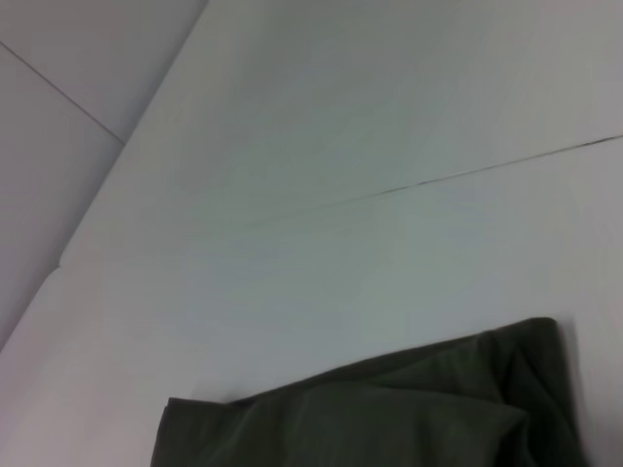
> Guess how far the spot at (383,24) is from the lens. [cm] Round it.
59 cm.
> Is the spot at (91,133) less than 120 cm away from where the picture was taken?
Yep.
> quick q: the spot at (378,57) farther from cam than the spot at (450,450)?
Yep.
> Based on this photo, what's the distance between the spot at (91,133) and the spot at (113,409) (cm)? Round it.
53 cm.
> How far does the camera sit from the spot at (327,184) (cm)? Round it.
49 cm.
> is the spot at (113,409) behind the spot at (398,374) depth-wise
Yep.
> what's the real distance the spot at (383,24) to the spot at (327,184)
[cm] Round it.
20 cm.
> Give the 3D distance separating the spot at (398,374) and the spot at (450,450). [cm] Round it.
5 cm.
